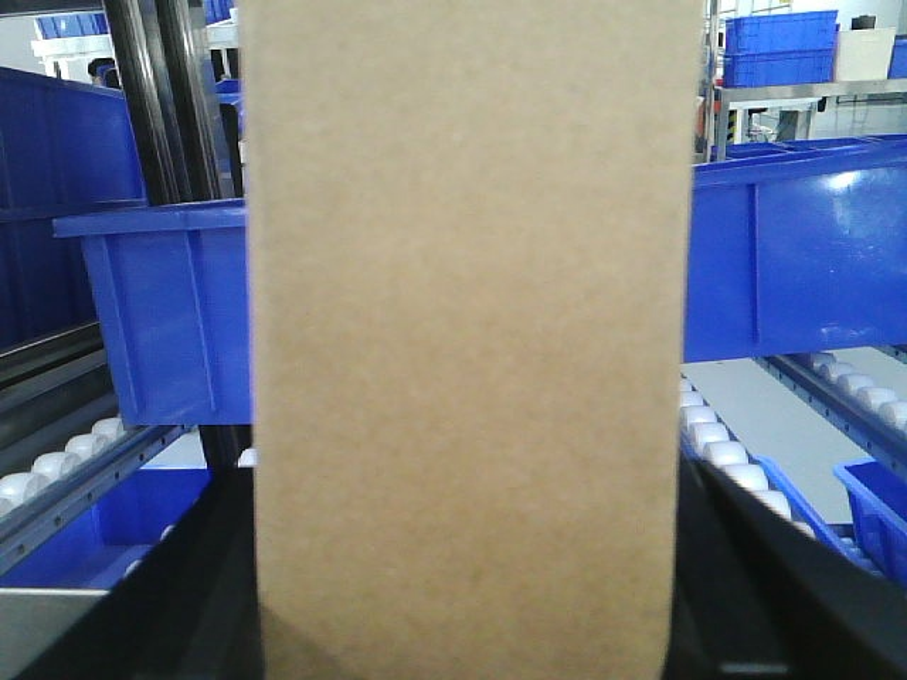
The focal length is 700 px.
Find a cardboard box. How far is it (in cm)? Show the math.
Location: (468, 342)
Edges: (252, 340), (682, 340)
Apparent span = 682 - 252 = 430 px
Actual span ~ 4.8 cm
Distance = focal length * actual span / apparent span = 700 * 4.8 / 430 = 7.8 cm
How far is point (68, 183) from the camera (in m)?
0.925
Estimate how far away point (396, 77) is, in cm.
7.2
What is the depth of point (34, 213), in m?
0.854
